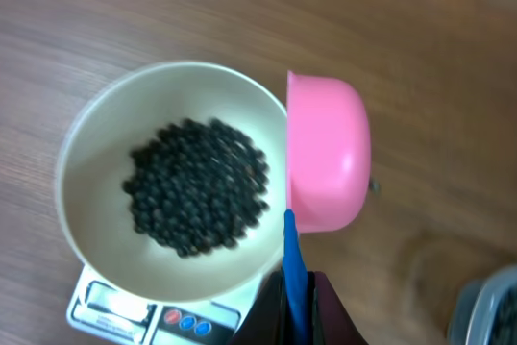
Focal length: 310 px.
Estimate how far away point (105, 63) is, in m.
0.327
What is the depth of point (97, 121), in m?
0.220
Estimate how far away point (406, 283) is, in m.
0.312
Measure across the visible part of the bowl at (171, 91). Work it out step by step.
Actual span ~ 16.4 cm
Edges: (171, 62), (171, 302)
Span in the image = 302 - 62 = 240 px
